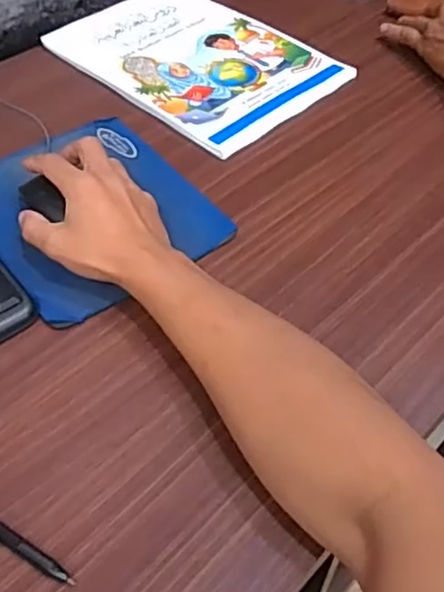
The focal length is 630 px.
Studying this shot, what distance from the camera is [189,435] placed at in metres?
0.42

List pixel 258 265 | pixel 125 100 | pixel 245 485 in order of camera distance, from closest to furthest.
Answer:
pixel 245 485, pixel 258 265, pixel 125 100

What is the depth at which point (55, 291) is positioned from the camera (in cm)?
48.4

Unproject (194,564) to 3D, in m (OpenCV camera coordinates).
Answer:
(-0.015, 0.151, 0.369)

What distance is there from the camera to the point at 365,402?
0.34 meters

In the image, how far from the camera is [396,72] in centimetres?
69.6

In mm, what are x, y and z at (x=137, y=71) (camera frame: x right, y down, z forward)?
(-92, -248, 683)

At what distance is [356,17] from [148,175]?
0.40m

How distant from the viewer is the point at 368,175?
1.917 ft

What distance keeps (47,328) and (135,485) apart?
14.0 centimetres

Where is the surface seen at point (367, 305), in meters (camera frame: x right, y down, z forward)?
(0.112, 0.006, 0.482)

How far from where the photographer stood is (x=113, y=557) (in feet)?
1.22

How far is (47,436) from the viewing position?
0.42 metres

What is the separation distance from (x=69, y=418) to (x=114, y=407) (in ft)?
0.10

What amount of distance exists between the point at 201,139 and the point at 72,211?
0.18m

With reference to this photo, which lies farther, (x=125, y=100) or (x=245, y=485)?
(x=125, y=100)

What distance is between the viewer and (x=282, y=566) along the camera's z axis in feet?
1.20

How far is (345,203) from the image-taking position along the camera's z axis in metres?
0.56

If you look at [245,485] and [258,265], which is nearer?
[245,485]

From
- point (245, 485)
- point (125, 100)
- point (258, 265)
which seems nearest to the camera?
point (245, 485)

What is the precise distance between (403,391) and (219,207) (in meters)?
0.22

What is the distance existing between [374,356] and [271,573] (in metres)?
0.17
